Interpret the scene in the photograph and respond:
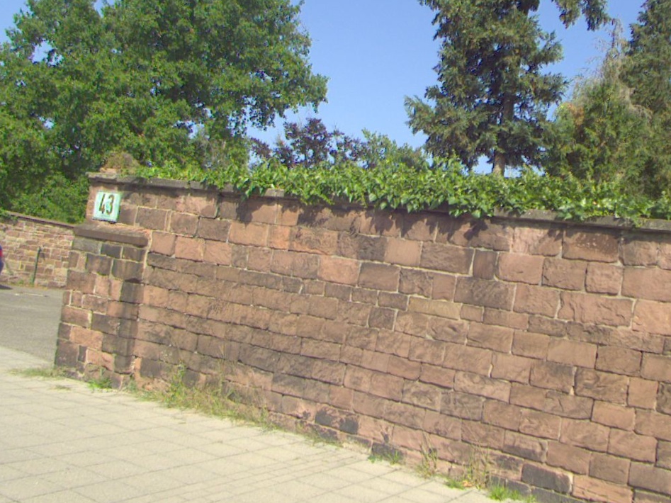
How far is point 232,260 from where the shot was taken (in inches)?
260

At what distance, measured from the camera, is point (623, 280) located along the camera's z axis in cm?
458

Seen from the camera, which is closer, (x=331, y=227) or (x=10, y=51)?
(x=331, y=227)

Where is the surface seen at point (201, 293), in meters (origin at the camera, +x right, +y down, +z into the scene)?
(-1.25, 0.39, 6.76)

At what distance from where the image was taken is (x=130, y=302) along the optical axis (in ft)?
23.2

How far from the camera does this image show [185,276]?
22.4ft

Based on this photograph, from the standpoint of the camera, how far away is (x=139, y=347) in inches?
278

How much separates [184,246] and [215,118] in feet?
97.4

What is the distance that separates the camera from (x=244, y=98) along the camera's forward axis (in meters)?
33.6

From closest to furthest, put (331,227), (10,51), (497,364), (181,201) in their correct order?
(497,364), (331,227), (181,201), (10,51)

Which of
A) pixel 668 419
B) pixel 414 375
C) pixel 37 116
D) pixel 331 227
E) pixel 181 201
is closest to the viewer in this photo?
pixel 668 419

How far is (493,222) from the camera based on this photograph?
518cm

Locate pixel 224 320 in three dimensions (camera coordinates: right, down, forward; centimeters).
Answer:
(-101, 62, 654)

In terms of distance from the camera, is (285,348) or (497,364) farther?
(285,348)

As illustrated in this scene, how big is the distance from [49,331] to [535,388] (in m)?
8.40

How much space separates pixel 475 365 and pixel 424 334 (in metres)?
0.48

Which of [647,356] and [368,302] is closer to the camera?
[647,356]

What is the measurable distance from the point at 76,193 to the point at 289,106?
35.8ft

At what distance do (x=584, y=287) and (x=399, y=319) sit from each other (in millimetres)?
1470

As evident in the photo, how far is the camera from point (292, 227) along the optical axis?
20.5ft

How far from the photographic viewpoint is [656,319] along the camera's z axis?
445cm

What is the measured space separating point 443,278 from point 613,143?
662 inches

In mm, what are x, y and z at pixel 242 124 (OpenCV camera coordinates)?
(-5065, -6794, 39811)
